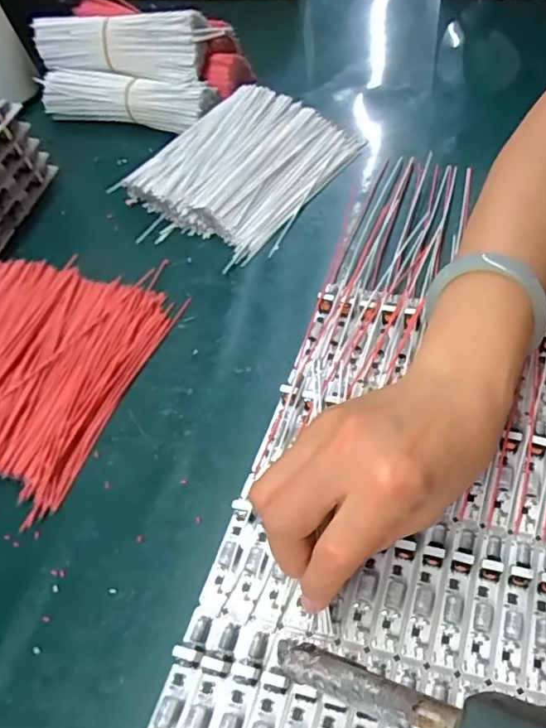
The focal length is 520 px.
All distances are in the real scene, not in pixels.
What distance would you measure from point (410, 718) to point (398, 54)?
1.937 feet

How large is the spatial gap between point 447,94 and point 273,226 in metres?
0.220

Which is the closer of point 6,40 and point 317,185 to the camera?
point 317,185

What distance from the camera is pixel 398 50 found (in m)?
0.553

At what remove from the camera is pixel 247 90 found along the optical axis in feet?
1.603

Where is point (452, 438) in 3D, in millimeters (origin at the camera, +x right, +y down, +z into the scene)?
(79, 33, 208)

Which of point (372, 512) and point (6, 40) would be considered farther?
point (6, 40)

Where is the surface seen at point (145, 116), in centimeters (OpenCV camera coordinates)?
(-9.4, -20.3, 50.6)

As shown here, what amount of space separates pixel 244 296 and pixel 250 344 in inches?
1.54

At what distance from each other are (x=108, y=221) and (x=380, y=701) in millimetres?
396

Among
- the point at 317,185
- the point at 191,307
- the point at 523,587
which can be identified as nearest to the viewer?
the point at 523,587

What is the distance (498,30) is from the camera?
1.854ft

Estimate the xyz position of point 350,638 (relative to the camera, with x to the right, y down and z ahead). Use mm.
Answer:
(40, 137, 239)

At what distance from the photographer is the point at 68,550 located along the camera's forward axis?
0.982 ft

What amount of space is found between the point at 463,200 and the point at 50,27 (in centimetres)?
37.5

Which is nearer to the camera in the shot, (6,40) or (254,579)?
(254,579)

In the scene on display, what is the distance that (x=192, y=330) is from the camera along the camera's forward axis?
1.235 feet

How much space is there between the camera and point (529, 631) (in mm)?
218

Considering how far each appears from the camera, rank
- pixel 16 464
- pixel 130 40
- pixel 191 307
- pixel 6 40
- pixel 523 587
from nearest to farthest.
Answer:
pixel 523 587 → pixel 16 464 → pixel 191 307 → pixel 130 40 → pixel 6 40

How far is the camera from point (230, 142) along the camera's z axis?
452 millimetres

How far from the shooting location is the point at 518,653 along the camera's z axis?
8.43 inches

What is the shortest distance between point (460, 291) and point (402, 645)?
0.610 feet

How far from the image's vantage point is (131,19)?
0.501 m
